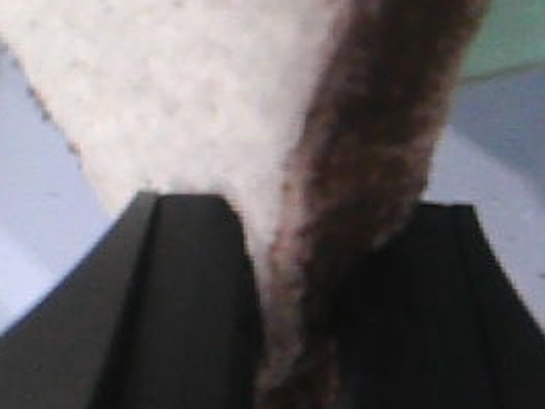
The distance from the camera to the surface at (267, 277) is 10.5 centimeters.
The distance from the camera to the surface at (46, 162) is 27.0 centimeters.
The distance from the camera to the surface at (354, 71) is 8.8 centimeters.
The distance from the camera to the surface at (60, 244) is 27.9 centimeters.
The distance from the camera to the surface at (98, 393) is 8.0 centimeters.
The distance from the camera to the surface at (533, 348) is 9.0 centimeters.
